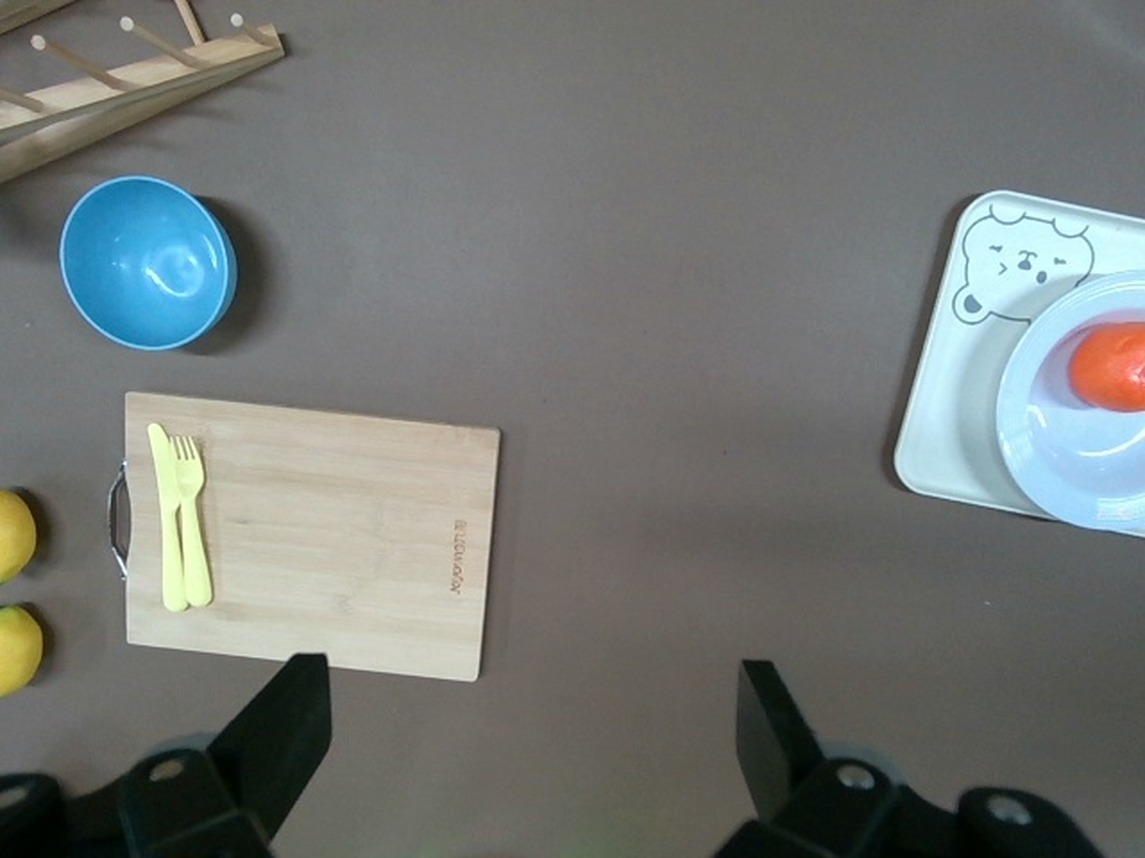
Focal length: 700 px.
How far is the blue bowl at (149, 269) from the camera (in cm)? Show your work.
Physical span ≈ 13.5 cm
Edges: (88, 320), (203, 205)
Apparent span = sqrt((203 - 88)^2 + (320 - 205)^2) = 163 px
Distance = focal length * physical span / apparent span = 700 * 13.5 / 163 = 58.0 cm
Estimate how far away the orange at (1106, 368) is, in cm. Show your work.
Physical span ≈ 6.8 cm
Edges: (1106, 326), (1106, 408)
Apparent span = 408 - 326 = 82 px
Distance = focal length * physical span / apparent span = 700 * 6.8 / 82 = 58.0 cm
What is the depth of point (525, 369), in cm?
61.3
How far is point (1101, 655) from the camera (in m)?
0.652
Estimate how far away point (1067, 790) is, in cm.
67.3
